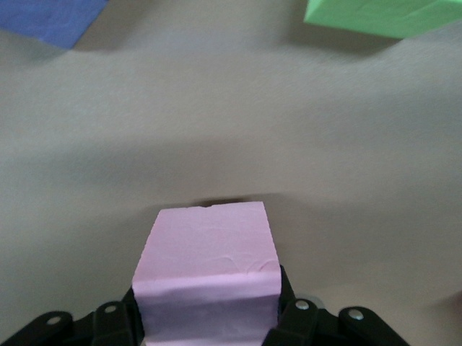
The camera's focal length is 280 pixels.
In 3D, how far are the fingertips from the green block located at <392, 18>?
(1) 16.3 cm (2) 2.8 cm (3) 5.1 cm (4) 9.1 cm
1
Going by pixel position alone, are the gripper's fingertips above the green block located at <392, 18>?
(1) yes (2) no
2
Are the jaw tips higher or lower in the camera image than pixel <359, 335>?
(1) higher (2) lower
1
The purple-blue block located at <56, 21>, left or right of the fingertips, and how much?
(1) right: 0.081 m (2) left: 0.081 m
2
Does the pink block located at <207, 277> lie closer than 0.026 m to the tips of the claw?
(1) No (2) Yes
1
